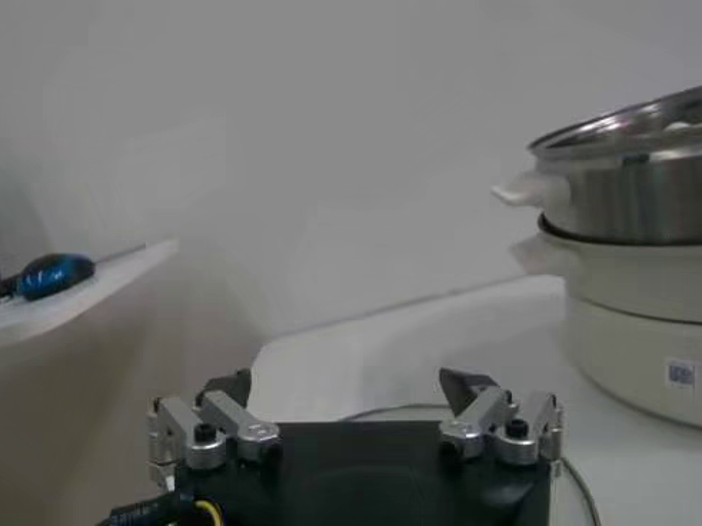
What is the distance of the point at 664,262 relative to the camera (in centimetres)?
31.8

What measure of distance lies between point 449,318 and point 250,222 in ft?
1.10

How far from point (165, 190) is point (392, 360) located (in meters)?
0.44

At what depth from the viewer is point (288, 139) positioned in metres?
0.70

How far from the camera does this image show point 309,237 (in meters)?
0.74

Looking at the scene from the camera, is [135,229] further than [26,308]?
Yes

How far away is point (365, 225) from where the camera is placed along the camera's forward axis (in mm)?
730

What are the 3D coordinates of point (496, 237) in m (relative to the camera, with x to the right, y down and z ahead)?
(0.220, -0.038, 0.728)

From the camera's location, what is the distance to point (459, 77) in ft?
2.21

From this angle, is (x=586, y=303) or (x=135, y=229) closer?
(x=586, y=303)

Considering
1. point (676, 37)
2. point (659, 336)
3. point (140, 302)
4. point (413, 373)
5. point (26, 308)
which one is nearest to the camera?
point (659, 336)

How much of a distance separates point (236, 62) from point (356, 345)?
445mm

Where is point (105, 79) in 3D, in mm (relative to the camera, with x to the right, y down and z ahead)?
(-374, -279, 689)

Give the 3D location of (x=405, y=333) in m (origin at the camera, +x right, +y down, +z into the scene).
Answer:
(0.074, 0.098, 0.654)

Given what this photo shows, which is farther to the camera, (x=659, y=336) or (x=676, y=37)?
(x=676, y=37)

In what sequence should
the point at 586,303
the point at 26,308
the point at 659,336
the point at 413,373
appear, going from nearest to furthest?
the point at 659,336 → the point at 586,303 → the point at 26,308 → the point at 413,373

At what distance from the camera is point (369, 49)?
66.8cm

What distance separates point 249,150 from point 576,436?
56.0 centimetres

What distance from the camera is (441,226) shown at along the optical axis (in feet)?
2.38

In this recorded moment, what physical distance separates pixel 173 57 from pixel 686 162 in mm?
651

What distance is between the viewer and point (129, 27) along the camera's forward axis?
67.0cm

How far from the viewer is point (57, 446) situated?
2.762ft

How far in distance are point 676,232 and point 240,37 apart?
59.9cm
